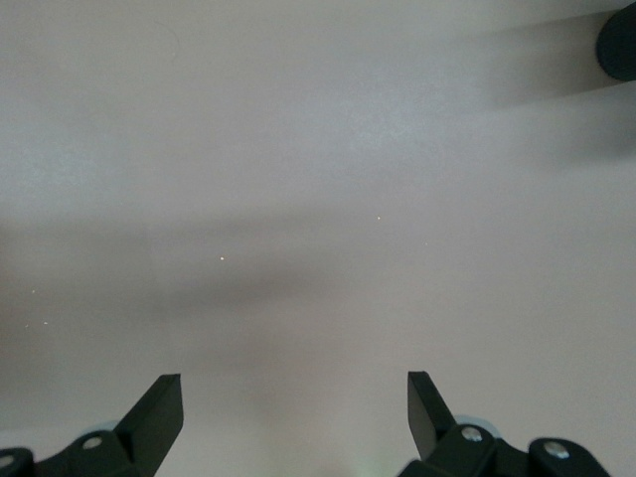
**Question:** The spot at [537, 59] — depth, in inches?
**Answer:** That's 20.7 inches.

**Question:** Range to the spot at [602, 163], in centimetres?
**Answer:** About 55.1 centimetres.

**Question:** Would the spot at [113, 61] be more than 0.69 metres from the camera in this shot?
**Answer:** Nope

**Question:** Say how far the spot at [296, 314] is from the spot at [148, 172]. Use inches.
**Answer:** Around 12.2 inches.

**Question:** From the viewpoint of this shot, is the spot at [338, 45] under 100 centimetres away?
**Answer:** Yep

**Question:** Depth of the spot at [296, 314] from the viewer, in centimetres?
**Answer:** 60.8 centimetres from the camera.

